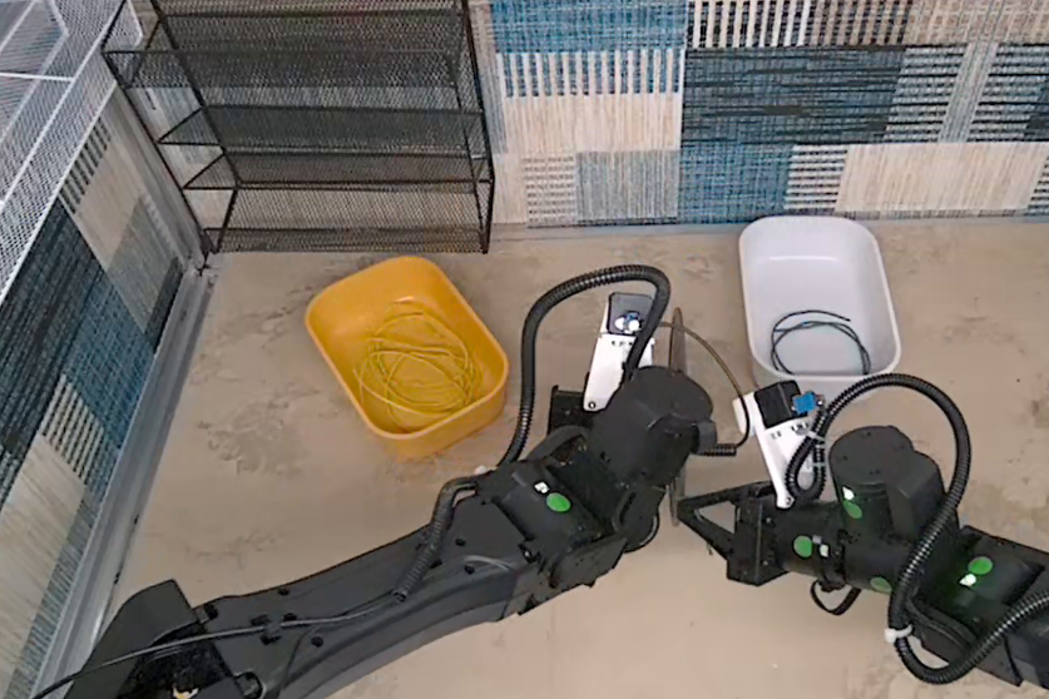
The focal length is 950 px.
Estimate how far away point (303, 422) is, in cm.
104.3
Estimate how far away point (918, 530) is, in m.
0.612
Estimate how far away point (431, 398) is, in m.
1.057
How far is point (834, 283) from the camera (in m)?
1.174
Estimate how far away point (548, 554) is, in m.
0.556
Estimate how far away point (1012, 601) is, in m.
0.582
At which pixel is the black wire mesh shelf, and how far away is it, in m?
(295, 109), 1.126 m
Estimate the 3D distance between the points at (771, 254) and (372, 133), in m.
0.508
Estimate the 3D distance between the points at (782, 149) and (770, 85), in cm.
9.9
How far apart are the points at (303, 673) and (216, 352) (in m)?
0.740
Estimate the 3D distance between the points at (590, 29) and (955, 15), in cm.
41.0
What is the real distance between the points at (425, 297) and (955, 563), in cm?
70.1
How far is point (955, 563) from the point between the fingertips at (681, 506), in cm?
23.2
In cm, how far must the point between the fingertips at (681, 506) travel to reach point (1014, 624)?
28.7
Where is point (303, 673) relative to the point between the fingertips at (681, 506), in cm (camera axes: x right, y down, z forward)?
-20.4, 1.6, -33.0
